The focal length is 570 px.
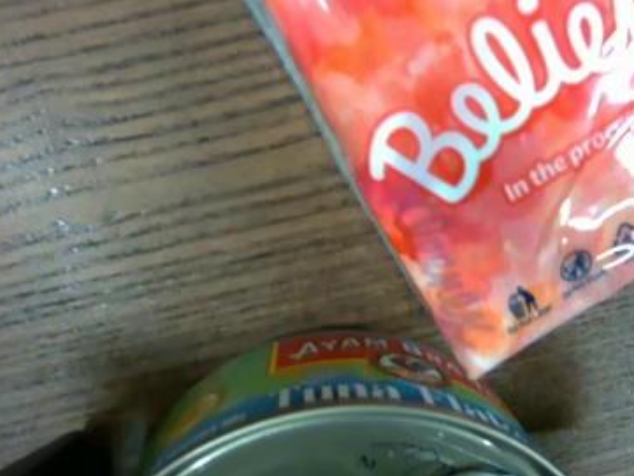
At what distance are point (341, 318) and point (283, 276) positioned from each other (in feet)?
0.04

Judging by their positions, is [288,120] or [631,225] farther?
[288,120]

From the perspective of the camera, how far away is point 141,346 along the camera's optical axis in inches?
3.90

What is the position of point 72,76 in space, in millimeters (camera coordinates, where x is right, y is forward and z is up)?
(-37, 93, 25)

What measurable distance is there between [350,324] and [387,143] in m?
0.04

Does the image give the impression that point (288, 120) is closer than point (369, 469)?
No

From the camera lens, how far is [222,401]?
0.08 m

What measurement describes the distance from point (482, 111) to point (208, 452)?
0.05m

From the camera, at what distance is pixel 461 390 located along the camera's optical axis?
0.08 meters

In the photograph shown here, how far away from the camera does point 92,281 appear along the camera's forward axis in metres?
0.10

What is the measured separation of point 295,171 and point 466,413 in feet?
0.15

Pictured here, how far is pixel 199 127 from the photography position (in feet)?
0.31

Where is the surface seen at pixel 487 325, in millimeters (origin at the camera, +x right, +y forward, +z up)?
(22, 71, -11)

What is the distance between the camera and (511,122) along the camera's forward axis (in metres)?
0.06

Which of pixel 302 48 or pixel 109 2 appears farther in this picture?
pixel 109 2

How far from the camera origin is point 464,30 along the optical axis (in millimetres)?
62

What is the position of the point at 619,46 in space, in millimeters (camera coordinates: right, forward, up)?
(35, 63, 22)

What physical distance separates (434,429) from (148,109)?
0.07 metres

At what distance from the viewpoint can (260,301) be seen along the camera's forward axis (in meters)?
0.10

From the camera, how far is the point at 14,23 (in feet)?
0.30
